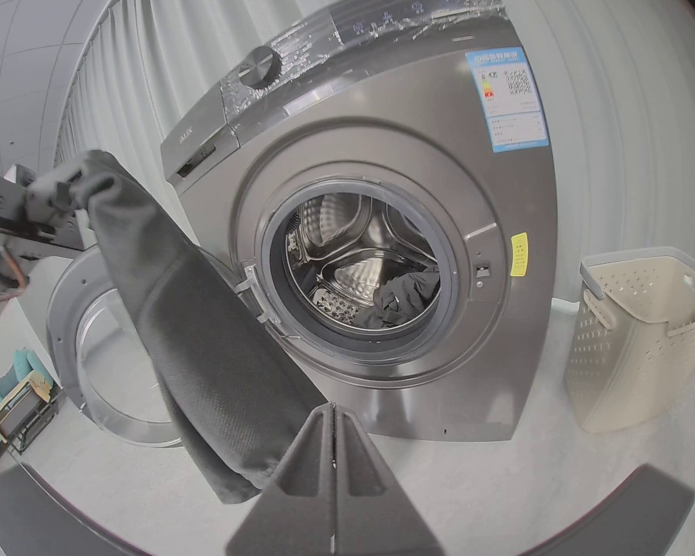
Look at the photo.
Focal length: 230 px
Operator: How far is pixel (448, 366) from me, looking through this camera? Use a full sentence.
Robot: The distance from the camera to pixel (448, 366) comes out to 358 mm.
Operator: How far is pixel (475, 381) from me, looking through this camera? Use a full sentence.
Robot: The distance from the camera to pixel (475, 381) comes out to 352 mm.
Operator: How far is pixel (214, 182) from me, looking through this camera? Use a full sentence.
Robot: The distance from the camera to pixel (214, 182) comes out to 337 mm.
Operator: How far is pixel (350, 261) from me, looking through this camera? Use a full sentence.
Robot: The distance from the camera to pixel (350, 261) comes out to 691 mm.
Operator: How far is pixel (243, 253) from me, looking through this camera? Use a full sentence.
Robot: The distance from the camera to pixel (243, 253) comes out to 404 mm.
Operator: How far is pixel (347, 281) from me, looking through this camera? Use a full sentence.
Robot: The distance from the camera to pixel (347, 281) comes out to 719 mm.
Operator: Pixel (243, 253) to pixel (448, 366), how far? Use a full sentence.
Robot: Going straight from pixel (243, 253) to pixel (448, 366) covers 424 mm.
